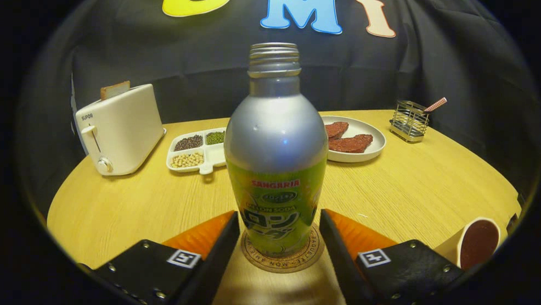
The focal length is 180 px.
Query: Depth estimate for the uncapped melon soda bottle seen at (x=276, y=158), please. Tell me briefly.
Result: 8.0 centimetres or so.
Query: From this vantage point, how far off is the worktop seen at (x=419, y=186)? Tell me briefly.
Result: Roughly 22.0 centimetres from the viewpoint.
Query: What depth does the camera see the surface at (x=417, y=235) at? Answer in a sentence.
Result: I'd say 14.2 centimetres.
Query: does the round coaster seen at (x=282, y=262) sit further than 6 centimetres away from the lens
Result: yes
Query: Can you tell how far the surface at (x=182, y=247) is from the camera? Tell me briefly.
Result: Roughly 8.6 centimetres from the viewpoint.
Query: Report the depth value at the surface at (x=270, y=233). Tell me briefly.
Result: 11.3 centimetres.
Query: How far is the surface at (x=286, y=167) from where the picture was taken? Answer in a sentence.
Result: The surface at (x=286, y=167) sits about 8.1 centimetres away.
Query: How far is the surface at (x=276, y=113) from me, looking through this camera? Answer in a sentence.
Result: It's roughly 8.1 centimetres from the lens.
